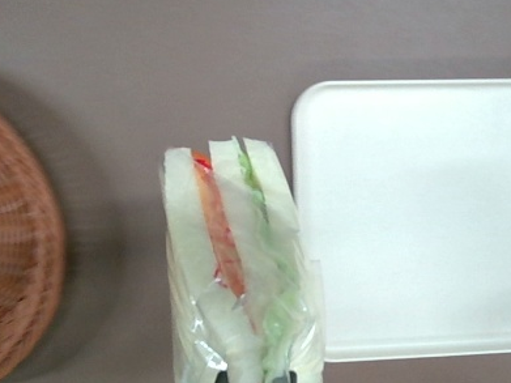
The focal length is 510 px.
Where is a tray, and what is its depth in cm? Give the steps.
Location: (459, 201)
Edge pixels: (495, 79), (499, 352)
Size in pixels = √((499 - 495)² + (352 - 79)²) = 273 px
Real size ≈ 27.1 cm
Distance from the camera = focal length × real size / size in pixels = 510 × 27.1 / 273 = 50.6 cm
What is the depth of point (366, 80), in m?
0.450
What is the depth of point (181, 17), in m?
0.428
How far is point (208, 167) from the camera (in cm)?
20.0
